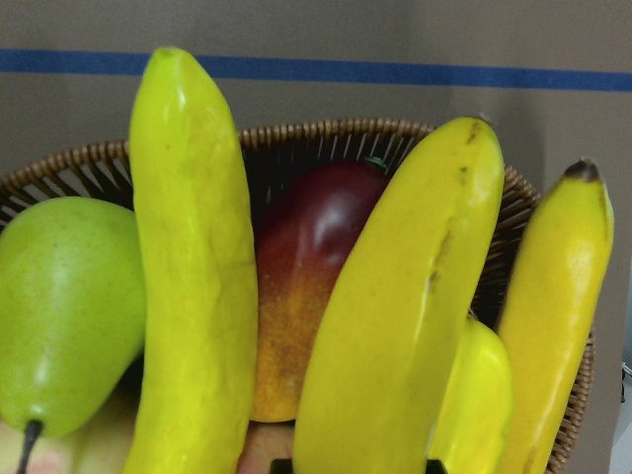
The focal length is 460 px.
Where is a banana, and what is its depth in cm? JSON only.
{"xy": [393, 320], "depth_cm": 12.0}
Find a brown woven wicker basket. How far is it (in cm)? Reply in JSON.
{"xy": [279, 152], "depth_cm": 19.5}
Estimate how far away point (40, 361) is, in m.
0.14
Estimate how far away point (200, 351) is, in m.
0.16
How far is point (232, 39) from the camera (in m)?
0.22
